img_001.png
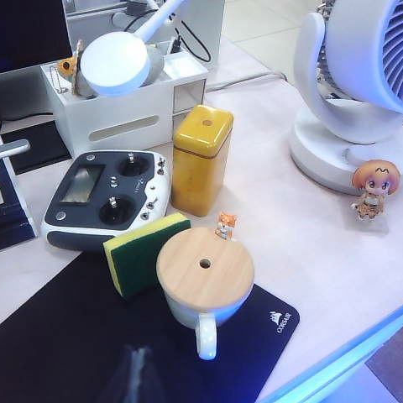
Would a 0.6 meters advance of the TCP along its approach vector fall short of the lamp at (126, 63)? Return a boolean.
False

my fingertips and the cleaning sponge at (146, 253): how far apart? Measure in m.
0.351

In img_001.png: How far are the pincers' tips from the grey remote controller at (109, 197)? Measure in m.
0.421

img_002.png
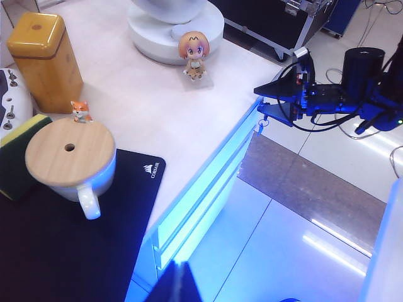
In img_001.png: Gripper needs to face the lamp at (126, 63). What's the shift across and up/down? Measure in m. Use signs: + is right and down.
[-0.040, -0.019]

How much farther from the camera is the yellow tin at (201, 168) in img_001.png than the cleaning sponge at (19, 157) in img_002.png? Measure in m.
0.121

